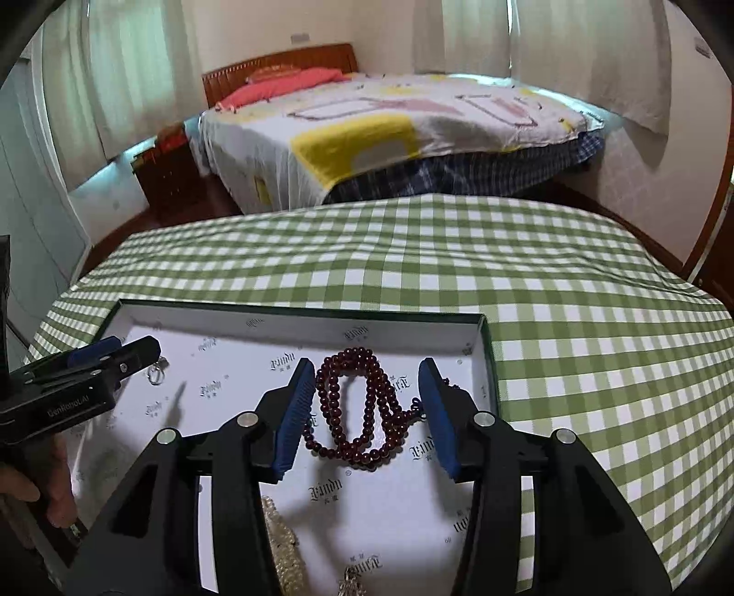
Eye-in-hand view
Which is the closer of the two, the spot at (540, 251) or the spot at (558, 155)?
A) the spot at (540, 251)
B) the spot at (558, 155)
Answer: A
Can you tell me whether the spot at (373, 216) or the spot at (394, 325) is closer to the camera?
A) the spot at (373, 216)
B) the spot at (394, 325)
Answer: B
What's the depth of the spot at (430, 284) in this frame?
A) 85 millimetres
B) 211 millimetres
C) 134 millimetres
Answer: B
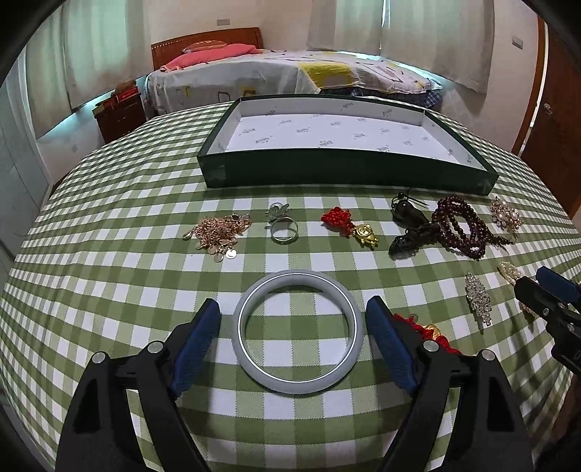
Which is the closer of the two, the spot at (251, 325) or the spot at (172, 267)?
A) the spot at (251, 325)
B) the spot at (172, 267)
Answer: A
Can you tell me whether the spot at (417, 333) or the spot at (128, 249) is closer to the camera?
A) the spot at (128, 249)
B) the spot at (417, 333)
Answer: B
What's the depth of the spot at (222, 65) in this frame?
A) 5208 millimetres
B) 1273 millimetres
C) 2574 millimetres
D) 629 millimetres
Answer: D
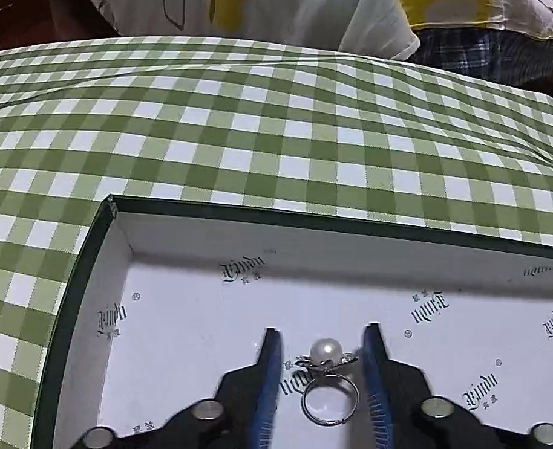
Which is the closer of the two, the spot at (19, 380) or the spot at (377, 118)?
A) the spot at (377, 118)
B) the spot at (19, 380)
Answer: B
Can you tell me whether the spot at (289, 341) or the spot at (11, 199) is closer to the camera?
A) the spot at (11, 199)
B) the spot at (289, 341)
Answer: B
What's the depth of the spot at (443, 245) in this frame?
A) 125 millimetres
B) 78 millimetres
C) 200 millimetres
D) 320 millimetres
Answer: A
